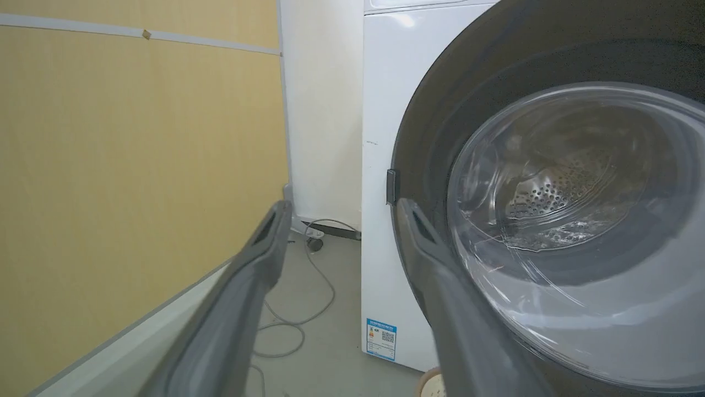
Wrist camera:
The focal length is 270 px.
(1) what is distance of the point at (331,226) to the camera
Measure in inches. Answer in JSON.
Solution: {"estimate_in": 49.2}
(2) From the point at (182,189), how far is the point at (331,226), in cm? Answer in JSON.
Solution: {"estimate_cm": 64.9}
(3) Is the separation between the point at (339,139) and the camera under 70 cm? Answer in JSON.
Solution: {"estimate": false}
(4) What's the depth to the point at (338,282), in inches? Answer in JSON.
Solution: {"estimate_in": 38.0}
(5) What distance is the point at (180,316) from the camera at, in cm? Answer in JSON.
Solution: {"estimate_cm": 82.8}
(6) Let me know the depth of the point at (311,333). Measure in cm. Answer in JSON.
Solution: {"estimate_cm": 76.4}
